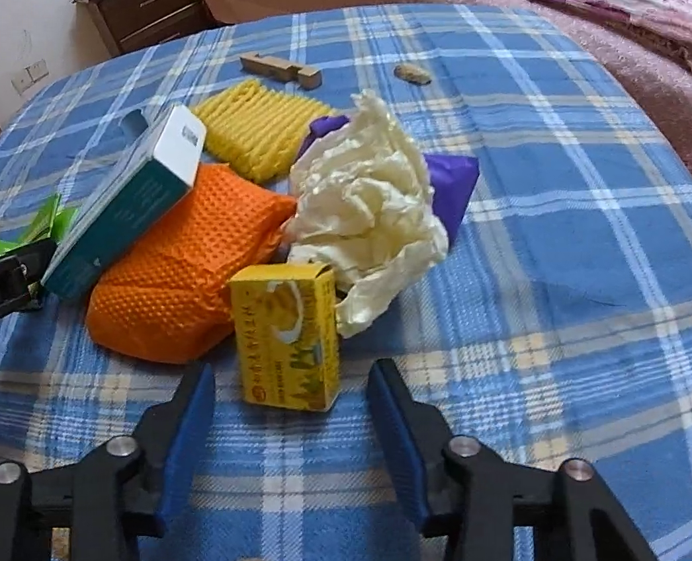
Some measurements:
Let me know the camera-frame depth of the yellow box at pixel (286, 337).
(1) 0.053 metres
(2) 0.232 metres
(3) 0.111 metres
3

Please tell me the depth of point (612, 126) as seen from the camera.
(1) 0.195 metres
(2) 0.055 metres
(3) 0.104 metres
1

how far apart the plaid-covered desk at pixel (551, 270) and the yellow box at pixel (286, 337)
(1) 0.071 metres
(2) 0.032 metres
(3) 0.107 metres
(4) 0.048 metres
3

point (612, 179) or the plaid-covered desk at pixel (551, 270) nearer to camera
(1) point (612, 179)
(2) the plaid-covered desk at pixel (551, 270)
2

